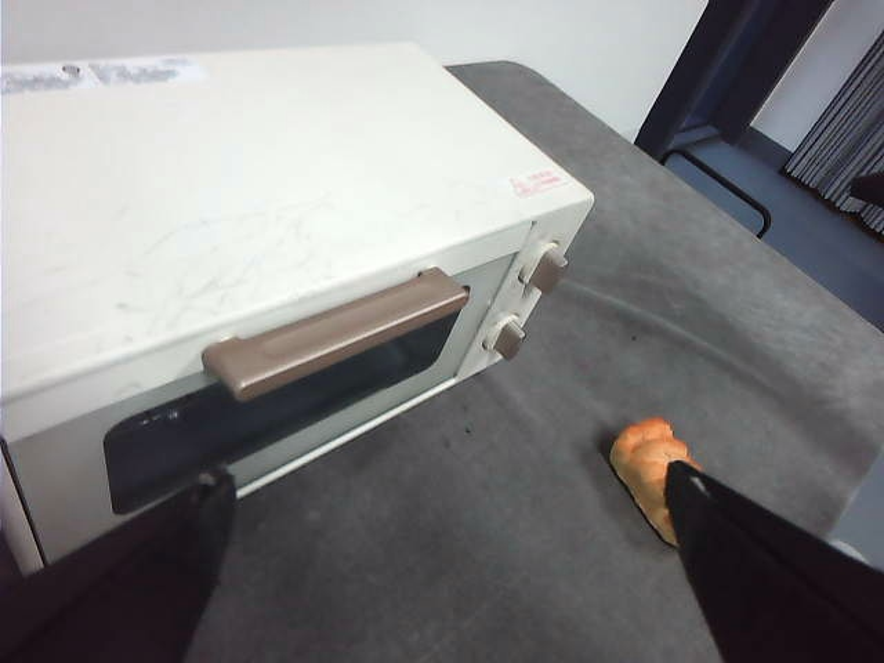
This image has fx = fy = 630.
Planning a pinch grasp: is the beige bar handle narrower than the 0.06 metres finger gap?
A. No
B. Yes
Answer: B
Depth estimate for the beige bar handle, please.
A. 0.28 metres
B. 0.16 metres
C. 0.09 metres
Answer: A
